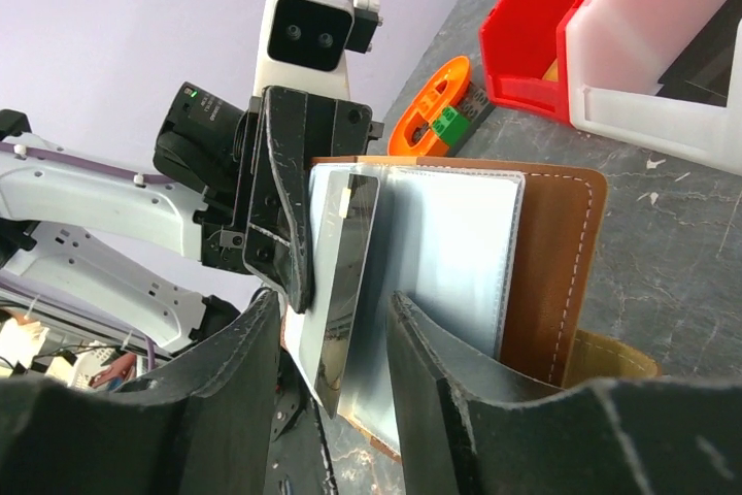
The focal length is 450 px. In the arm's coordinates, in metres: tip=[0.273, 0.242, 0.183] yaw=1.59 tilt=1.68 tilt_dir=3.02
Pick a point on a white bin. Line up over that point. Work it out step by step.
White bin: at (627, 35)
Where the gripper would land: (625, 446)
Gap right in the image ≈ 0.134 m
Gap up in the image ≈ 0.194 m
Image right, in the arm's axes = (cos(yaw), sin(yaw)) = (cos(1.59), sin(1.59)) = (-0.019, 1.000)
Image up, in the arm's axes = (-sin(yaw), cos(yaw)) = (-1.000, -0.019)
Move = gap right · image right + gap up · image up = 0.134 · (-0.019, 1.000) + 0.194 · (-1.000, -0.019) = (-0.197, 0.130) m
New position = tip + move = (0.273, 0.242) + (-0.197, 0.130) = (0.076, 0.372) m
Distance to move = √((-0.197)² + 0.130²) = 0.236 m
Lined up before moving (within 0.02 m)? 0.236 ≥ 0.02, so no
